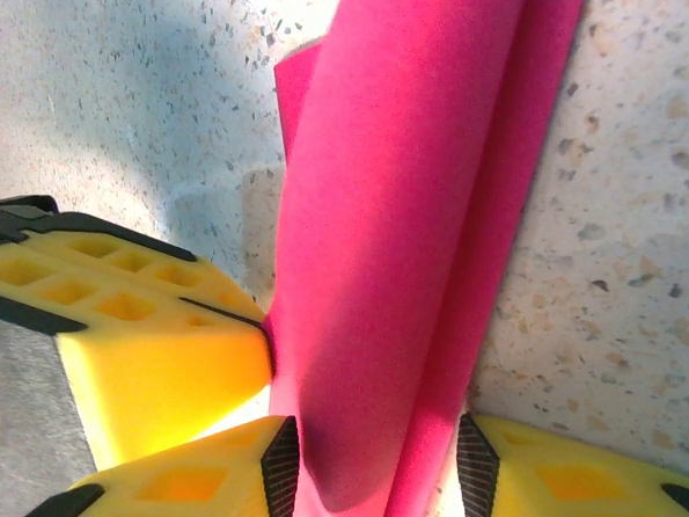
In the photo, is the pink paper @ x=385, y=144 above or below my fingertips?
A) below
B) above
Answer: B)
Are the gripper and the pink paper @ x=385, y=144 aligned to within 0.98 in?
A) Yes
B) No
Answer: B)
